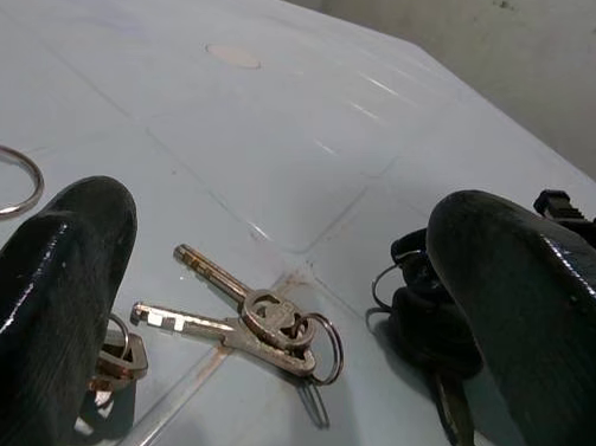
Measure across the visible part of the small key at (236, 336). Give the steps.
Physical size ~ 6.0 cm
Endpoints: (136, 305), (314, 361)
Size in pixels = sqrt((314 - 136)**2 + (361 - 305)**2) = 187 px
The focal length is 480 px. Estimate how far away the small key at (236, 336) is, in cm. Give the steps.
Depth = focal length * physical size / size in pixels = 480 * 6.0 / 187 = 15.4 cm
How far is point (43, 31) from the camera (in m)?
0.315
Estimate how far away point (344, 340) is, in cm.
17.0
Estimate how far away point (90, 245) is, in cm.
7.6
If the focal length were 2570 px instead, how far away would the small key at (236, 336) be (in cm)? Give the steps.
Depth = focal length * physical size / size in pixels = 2570 * 6.0 / 187 = 82.5 cm
